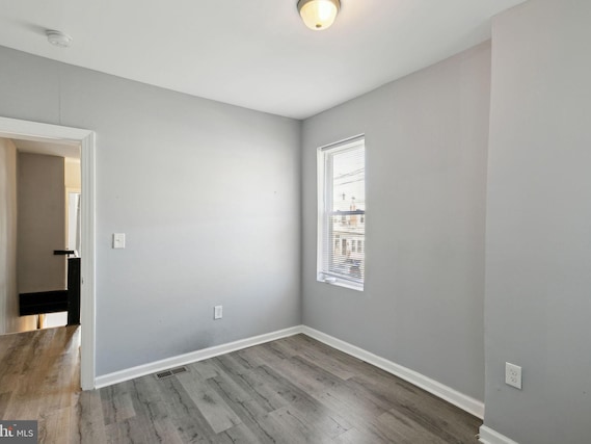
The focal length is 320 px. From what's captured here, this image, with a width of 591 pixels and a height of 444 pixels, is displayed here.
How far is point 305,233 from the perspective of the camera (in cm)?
374

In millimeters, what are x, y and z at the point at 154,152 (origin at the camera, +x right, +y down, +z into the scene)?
(-1252, -617, 2804)

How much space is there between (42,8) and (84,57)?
0.54m

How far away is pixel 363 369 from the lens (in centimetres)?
281

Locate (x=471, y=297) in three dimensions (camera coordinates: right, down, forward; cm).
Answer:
(122, 53, 218)

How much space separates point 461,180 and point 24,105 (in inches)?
125

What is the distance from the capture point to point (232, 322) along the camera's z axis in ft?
10.7

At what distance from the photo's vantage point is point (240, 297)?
10.9ft

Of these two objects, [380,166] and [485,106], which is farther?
[380,166]

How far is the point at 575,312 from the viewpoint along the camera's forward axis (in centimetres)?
155

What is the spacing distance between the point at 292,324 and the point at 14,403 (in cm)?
246

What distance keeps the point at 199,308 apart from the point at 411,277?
6.50ft

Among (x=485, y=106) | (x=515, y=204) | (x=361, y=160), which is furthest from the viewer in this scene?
(x=361, y=160)

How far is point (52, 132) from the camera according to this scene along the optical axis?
7.70 feet

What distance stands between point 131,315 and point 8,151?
3.63 meters

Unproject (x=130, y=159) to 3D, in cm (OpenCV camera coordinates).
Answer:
(-140, -53, 269)

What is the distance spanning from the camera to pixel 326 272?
3.56m

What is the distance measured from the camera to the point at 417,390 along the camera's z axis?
8.02 ft

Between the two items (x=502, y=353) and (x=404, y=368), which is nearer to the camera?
(x=502, y=353)

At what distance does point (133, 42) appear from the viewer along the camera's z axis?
6.94 ft

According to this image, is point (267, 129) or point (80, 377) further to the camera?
point (267, 129)

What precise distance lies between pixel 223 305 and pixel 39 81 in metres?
2.37

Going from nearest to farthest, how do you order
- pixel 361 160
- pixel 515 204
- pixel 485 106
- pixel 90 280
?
pixel 515 204 → pixel 485 106 → pixel 90 280 → pixel 361 160
